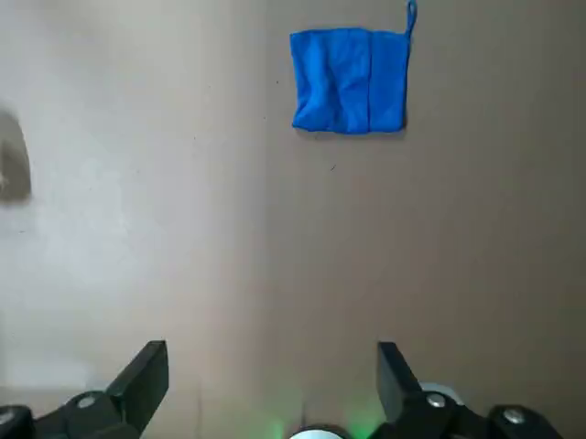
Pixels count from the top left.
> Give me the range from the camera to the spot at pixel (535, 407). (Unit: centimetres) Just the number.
66.9
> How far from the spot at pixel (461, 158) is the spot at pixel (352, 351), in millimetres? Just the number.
385
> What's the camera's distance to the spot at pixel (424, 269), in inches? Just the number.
23.9
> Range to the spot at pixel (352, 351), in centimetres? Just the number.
65.0
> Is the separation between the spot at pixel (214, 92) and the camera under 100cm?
yes
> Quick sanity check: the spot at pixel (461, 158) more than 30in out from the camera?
no
